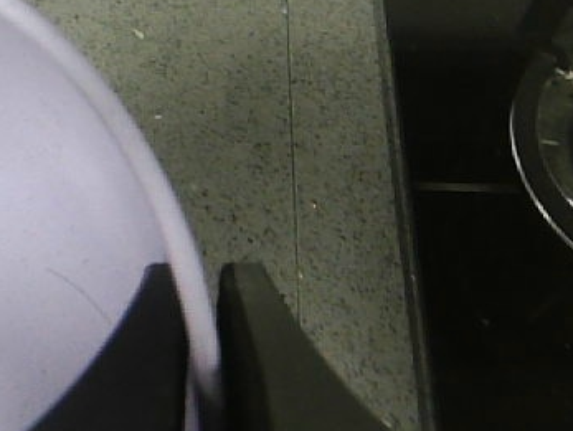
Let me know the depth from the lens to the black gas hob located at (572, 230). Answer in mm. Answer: Close to 438 mm.
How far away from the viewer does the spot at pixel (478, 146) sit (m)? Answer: 0.463 m from the camera.
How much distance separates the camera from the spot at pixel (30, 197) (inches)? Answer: That's 5.8 in.
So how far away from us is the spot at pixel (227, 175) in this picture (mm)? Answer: Maybe 446 mm.
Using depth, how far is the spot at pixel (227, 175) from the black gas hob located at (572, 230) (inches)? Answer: Approximately 7.0 in.
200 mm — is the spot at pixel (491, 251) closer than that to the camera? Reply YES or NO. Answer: NO
